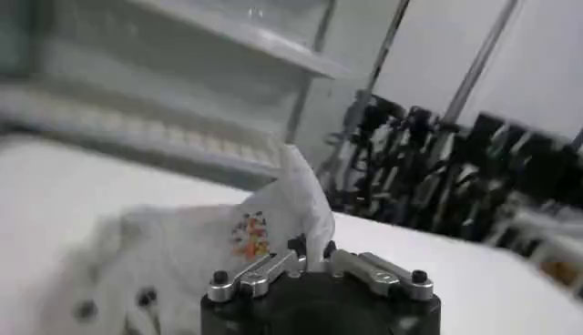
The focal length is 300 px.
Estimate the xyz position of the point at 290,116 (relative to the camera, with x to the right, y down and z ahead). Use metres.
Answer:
(-0.010, -0.241, 1.333)

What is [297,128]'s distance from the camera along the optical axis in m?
1.32

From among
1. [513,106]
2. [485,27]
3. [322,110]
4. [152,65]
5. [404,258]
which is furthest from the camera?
[513,106]

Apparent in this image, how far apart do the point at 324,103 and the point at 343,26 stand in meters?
0.32

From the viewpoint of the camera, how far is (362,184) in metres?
1.18

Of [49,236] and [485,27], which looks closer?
[49,236]

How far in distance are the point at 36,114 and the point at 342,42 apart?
1.08 meters

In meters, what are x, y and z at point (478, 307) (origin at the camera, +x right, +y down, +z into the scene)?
(0.326, 0.238, 0.521)

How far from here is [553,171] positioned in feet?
4.93

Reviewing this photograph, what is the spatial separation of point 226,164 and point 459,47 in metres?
1.60

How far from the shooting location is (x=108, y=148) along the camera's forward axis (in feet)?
3.53

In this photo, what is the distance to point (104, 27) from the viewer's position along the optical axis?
3.349 ft

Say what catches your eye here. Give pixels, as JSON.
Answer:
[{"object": "shirt", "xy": [182, 250]}]

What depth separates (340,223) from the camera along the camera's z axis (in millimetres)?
627

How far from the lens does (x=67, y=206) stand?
0.38 m

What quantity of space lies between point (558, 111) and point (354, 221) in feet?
7.85

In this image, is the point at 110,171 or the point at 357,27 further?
the point at 357,27

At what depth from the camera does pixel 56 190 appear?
0.40 metres
